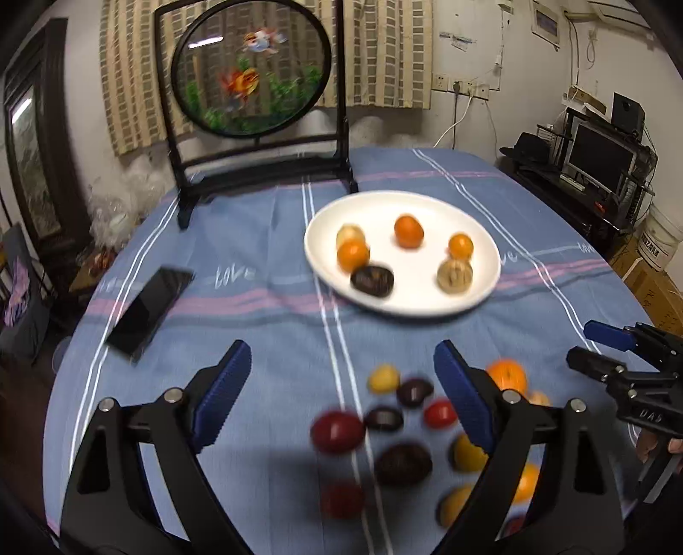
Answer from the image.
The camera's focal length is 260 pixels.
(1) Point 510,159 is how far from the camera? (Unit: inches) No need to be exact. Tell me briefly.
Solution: Point 510,159 lies at roughly 46 in from the camera.
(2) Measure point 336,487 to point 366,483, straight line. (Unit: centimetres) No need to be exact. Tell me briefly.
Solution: The straight-line distance between point 336,487 and point 366,483 is 3 cm.
